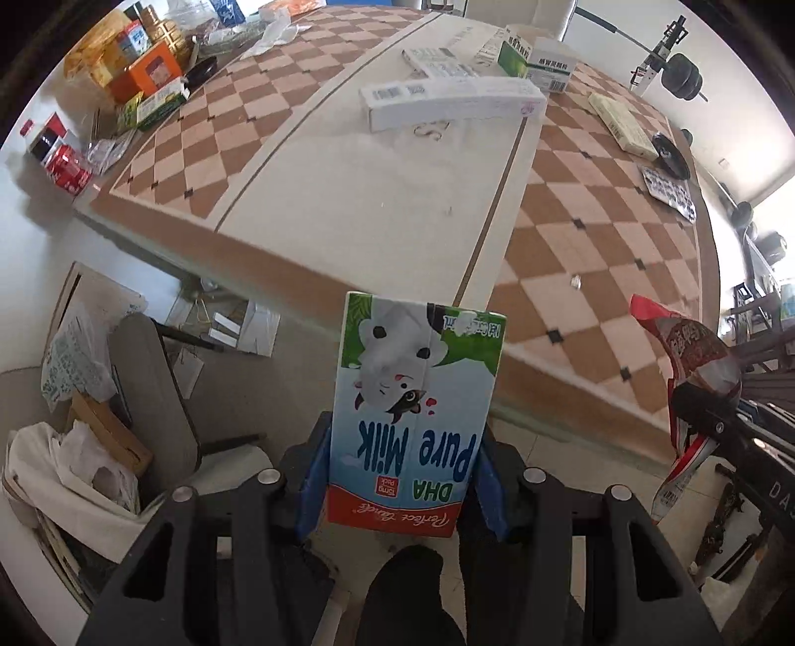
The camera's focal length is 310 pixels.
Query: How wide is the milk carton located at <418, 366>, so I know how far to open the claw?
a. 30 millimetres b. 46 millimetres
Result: b
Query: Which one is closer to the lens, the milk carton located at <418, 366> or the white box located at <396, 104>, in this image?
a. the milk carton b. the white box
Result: a
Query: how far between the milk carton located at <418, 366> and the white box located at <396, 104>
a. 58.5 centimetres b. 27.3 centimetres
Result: b
